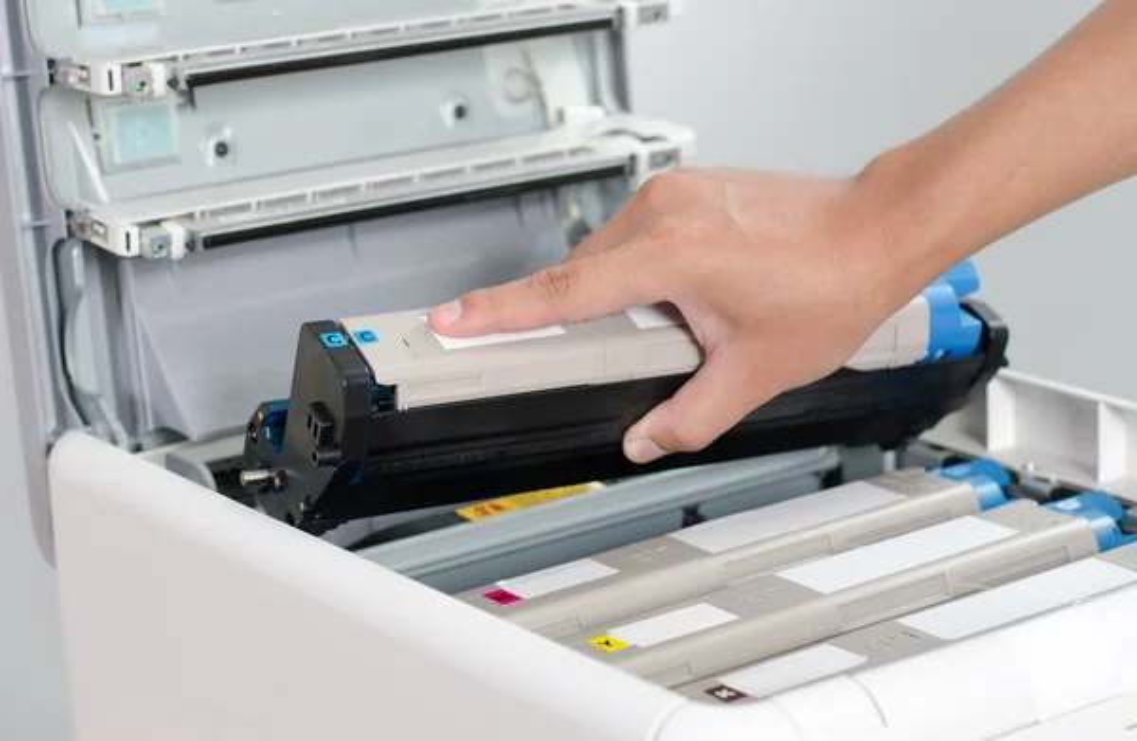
Operator: how far is it the blue cartridge cap near (1096, 516) to the toner cartridge near (567, 402)
Use cm.
Robot: 24.3
Operator: How far back from the lens is the white plastic panel near (383, 184) (cm)?
Robot: 121.3
